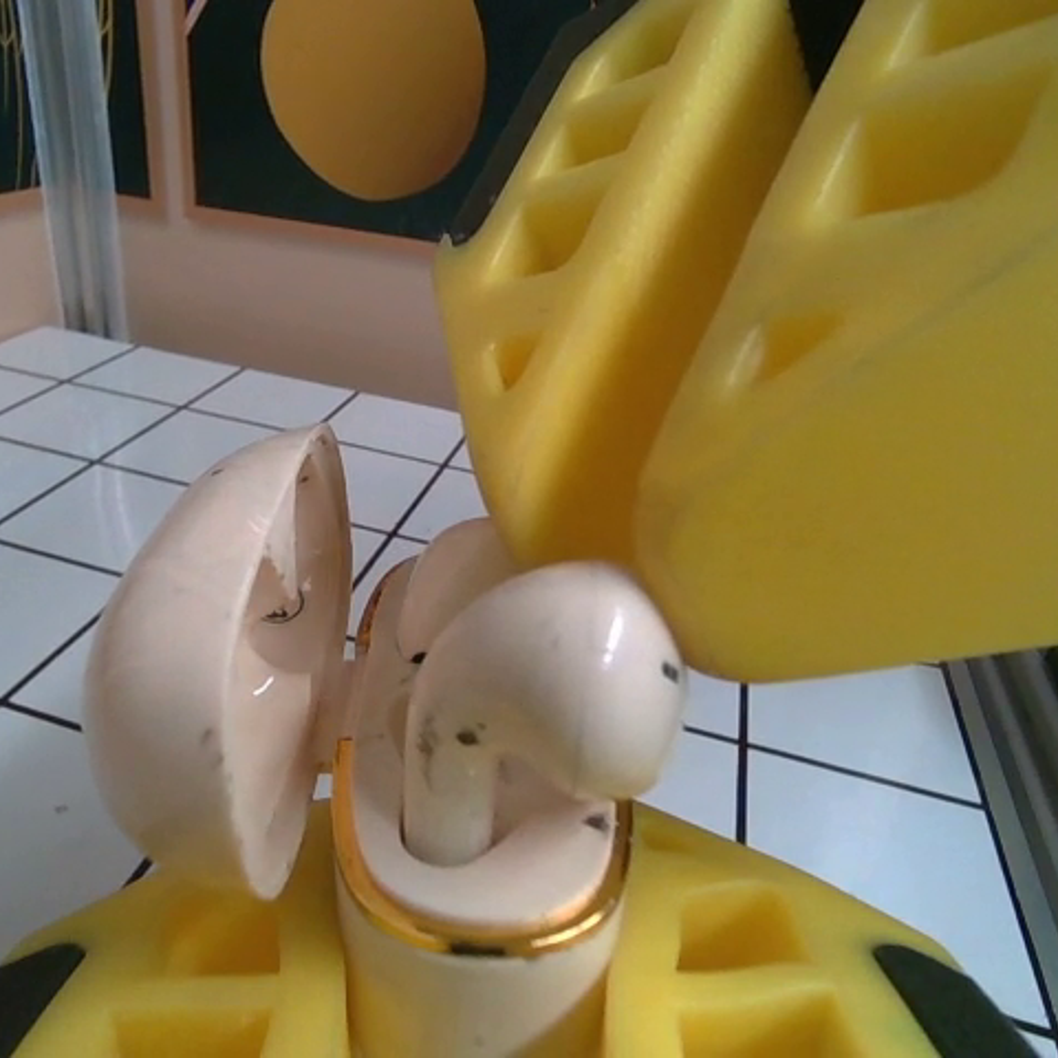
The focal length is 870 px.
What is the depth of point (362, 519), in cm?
51.7
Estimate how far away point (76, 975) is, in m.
0.066
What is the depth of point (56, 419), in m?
0.594
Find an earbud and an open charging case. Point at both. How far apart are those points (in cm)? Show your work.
Earbud: pixel (541, 664), depth ≈ 5.4 cm
Open charging case: pixel (221, 664), depth ≈ 6.3 cm
Gap in the image plane ≈ 2.2 cm
Depth gap = 6.3 - 5.4 = 0.9 cm
Distance = √(gap in the image plane² + depth gap²) = √(2.2² + 0.9²) = 2.4 cm
